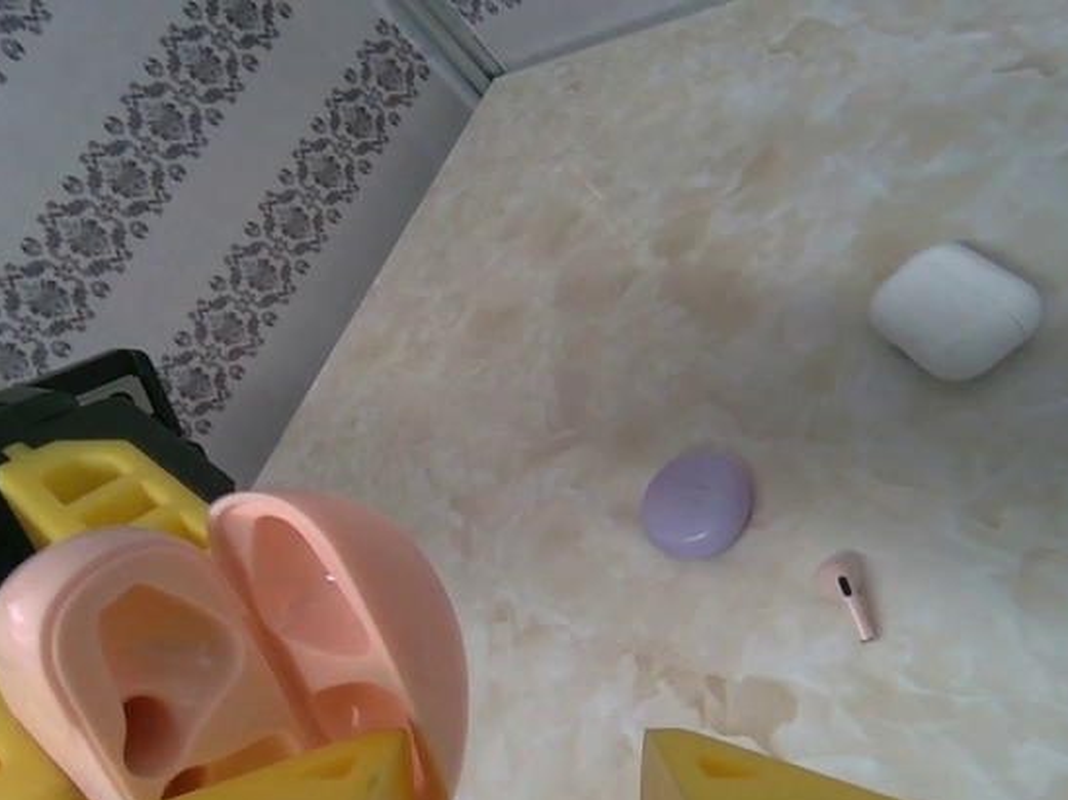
When adding a border on one side to centre the lilac oval case located at column 699, row 502, which side gets the border, right or left?
right
Which direction of camera yaw, right or left, would bring the pale pink earbud located at column 842, row 576 closer to the middle of the image?
right
If the photo were rotated 180 degrees, which side would the lilac oval case located at column 699, row 502 end up on, right or left?
left
